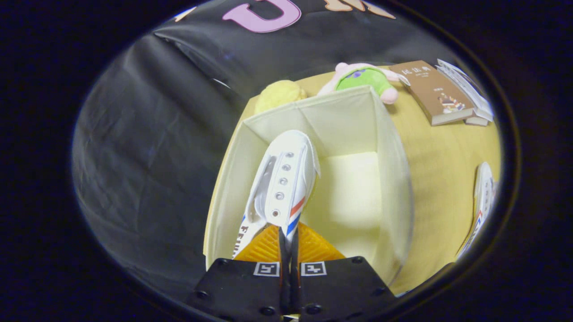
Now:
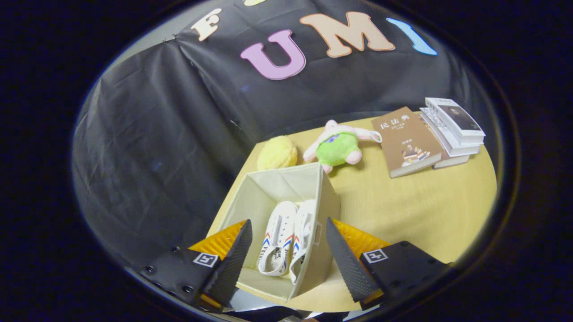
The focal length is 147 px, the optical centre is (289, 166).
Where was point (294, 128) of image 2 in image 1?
[294, 77]
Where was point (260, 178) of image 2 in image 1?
[265, 124]
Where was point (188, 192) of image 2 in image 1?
[178, 170]
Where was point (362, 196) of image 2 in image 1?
[405, 146]
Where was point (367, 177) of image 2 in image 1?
[404, 122]
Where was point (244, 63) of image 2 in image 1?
[228, 24]
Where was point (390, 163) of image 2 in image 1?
[427, 109]
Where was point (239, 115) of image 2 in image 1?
[226, 73]
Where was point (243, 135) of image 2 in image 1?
[233, 92]
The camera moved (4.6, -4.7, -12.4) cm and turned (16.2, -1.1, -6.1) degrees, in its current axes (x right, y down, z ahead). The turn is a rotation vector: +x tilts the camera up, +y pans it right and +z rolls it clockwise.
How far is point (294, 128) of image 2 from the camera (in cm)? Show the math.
In image 1: (294, 77)
Lens distortion: too large to triangulate
Estimated depth ≈ 87.0 cm
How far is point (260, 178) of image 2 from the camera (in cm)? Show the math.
In image 1: (265, 124)
Lens distortion: too large to triangulate
Estimated depth ≈ 35.5 cm
